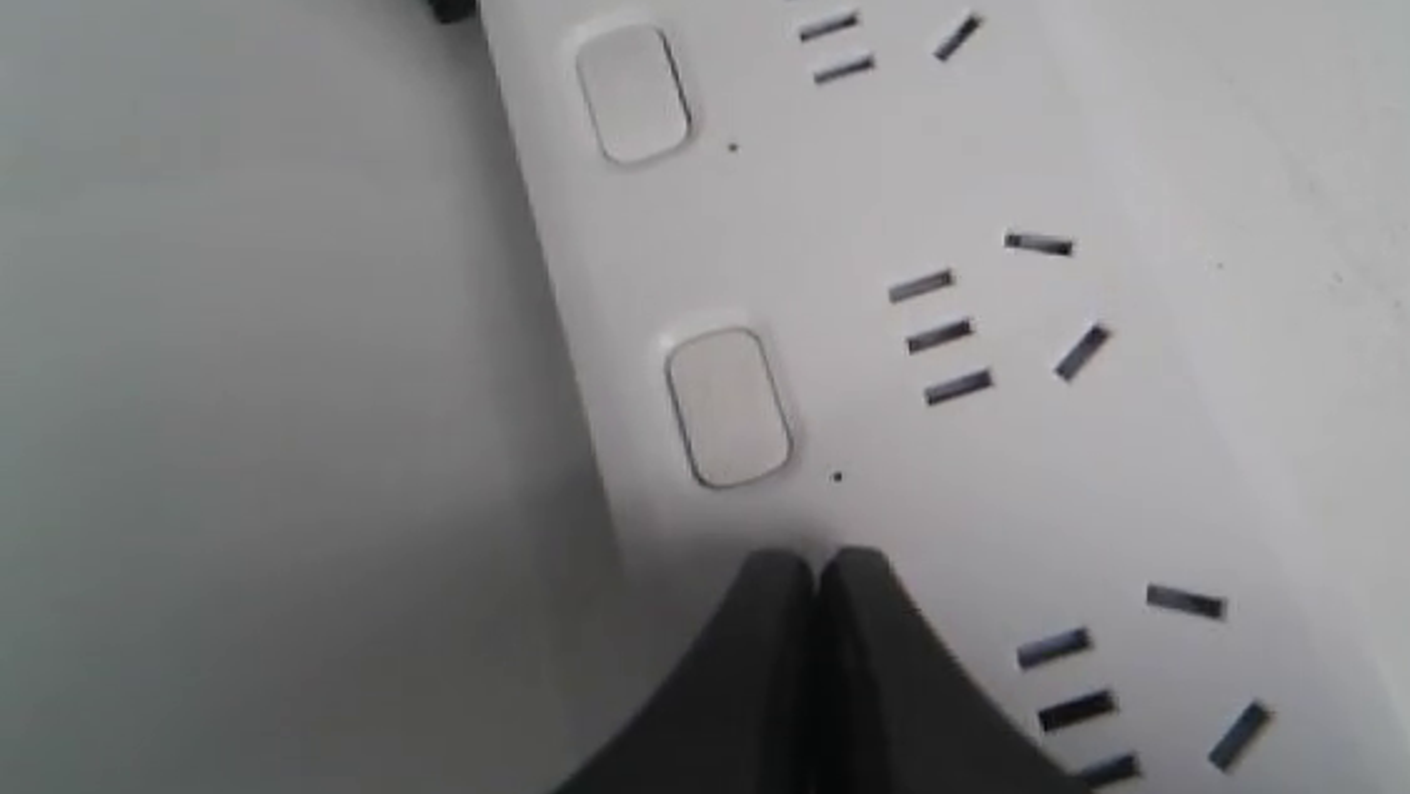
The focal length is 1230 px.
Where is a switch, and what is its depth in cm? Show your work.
Pixel: (627, 66)
Edges: (590, 106), (677, 82)
Size in pixels = √((677 − 590)² + (106 − 82)²) = 90 px
Real size ≈ 1.1 cm
Depth = focal length × real size / size in pixels = 1230 × 1.1 / 90 = 15.0 cm
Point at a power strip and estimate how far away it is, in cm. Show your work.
Pixel: (865, 316)
Edges: (636, 583), (1173, 337)
Size in pixels = √((1173 − 636)² + (583 − 337)²) = 591 px
Real size ≈ 6.2 cm
Depth = focal length × real size / size in pixels = 1230 × 6.2 / 591 = 12.9 cm
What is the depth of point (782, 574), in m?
0.111
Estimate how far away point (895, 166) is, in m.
0.137
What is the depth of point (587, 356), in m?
0.137
